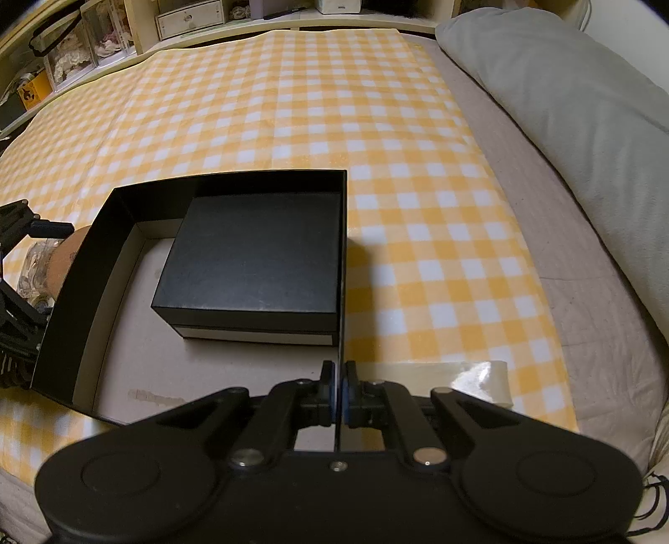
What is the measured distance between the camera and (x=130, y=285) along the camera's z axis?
0.748 ft

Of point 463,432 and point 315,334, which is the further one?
point 315,334

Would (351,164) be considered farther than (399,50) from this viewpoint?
No

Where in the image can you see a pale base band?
(258,337)

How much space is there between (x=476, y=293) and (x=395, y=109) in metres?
0.264

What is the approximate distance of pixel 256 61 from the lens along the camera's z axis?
402 millimetres

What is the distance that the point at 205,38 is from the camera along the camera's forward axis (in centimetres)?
45.3

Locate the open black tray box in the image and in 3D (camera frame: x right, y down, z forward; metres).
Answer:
[105,234], at (-0.189, -0.044, 0.194)

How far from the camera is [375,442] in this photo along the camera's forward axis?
16.5 cm

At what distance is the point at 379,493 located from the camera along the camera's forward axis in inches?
1.80

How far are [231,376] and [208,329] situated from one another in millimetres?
35

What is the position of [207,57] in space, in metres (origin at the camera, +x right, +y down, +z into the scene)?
(-0.252, -0.440, 0.424)

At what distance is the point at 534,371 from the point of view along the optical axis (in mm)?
196

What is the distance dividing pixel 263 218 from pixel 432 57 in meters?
0.498

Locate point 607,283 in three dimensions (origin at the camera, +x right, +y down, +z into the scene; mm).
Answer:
(284, -7, 240)

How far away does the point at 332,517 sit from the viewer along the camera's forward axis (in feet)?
0.132

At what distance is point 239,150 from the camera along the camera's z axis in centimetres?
30.5

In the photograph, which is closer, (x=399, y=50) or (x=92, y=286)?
(x=92, y=286)

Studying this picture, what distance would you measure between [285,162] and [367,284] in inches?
6.29
